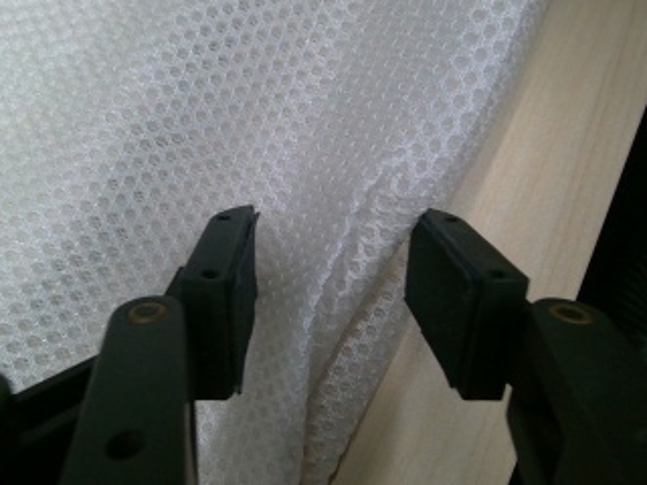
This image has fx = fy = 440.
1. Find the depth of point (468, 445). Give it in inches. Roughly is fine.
Around 5in.
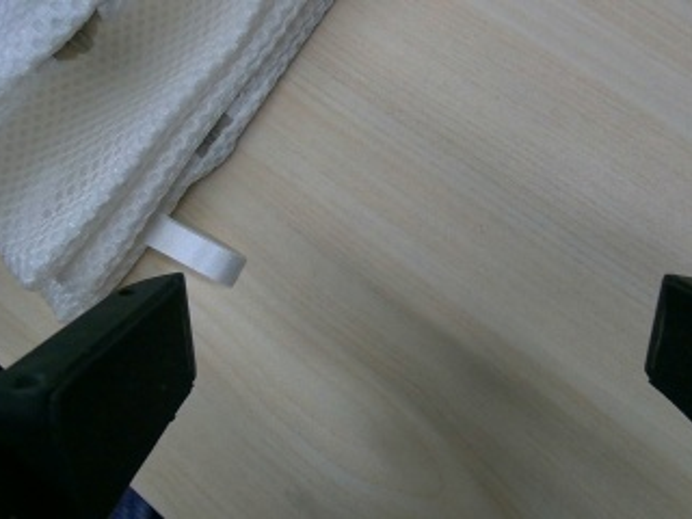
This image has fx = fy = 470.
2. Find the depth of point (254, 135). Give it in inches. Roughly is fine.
Around 6in.
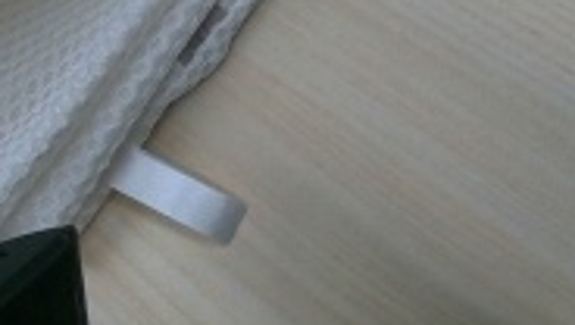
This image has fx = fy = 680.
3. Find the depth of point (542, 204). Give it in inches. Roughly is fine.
Around 6in.
